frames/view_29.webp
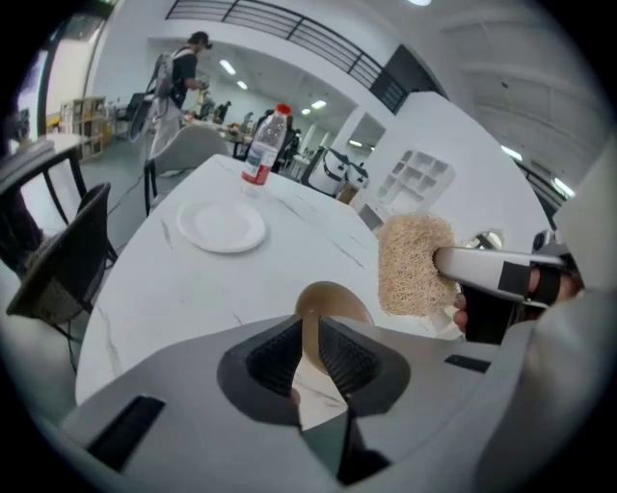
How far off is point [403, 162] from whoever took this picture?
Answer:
Approximately 208.2 centimeters.
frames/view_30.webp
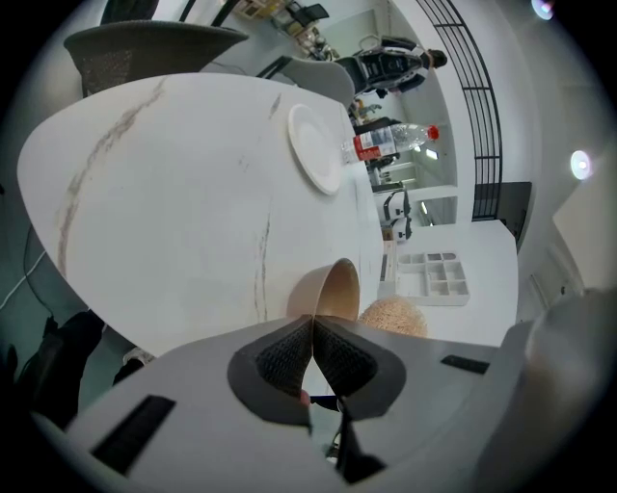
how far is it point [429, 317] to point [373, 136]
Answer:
My estimate is 249.4 centimeters.
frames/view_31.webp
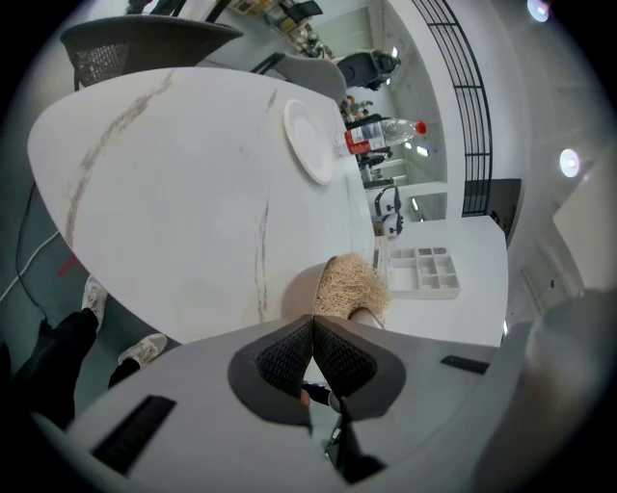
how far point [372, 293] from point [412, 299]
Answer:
255.5 centimeters or so.
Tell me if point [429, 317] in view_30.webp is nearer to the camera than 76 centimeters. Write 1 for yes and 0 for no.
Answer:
0
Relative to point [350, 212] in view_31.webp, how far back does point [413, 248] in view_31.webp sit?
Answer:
Close to 197.0 centimeters.
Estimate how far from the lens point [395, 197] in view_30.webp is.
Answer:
Approximately 234.6 centimeters.
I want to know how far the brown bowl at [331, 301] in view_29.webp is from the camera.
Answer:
It's about 19.1 centimeters away.
